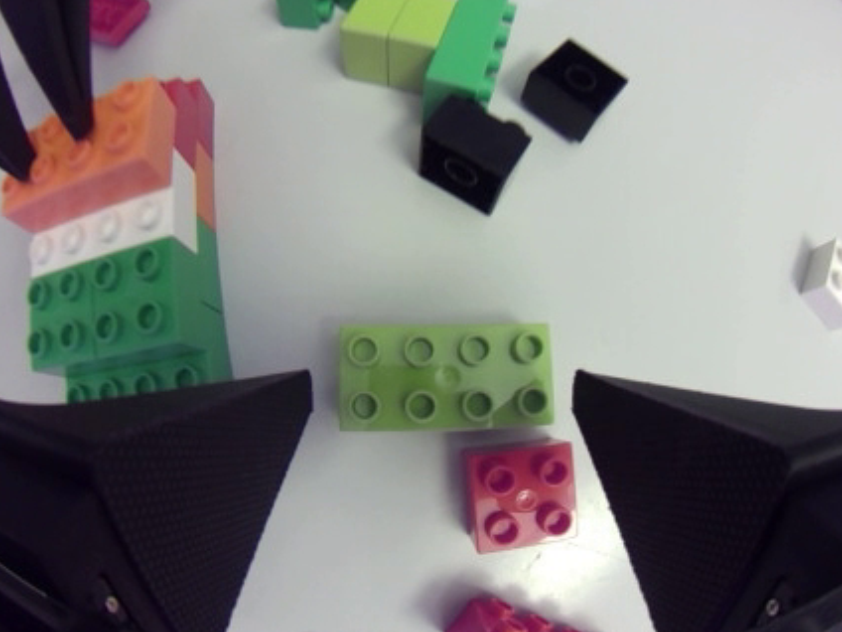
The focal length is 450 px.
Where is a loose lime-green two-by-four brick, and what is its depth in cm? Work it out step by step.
Pixel: (443, 360)
Endpoints: (338, 377), (551, 377)
Size in the image = 551 - 338 = 213 px
Physical size ≈ 6.2 cm
Distance = focal length * physical size / size in the image = 450 * 6.2 / 213 = 13.1 cm
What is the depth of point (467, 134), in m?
0.138
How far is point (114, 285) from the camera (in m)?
0.104
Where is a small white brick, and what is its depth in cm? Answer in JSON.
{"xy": [839, 283], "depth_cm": 15.2}
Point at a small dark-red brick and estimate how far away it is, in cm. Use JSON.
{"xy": [521, 493], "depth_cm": 11.8}
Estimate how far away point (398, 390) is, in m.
0.124
